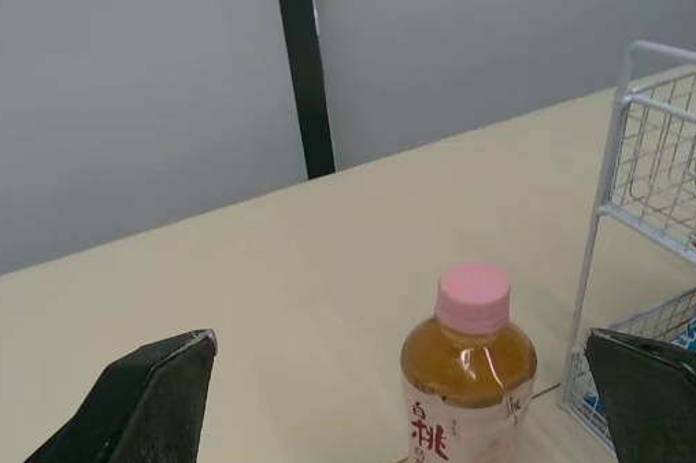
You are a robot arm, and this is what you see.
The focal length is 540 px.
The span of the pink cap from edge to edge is 0.028 m.
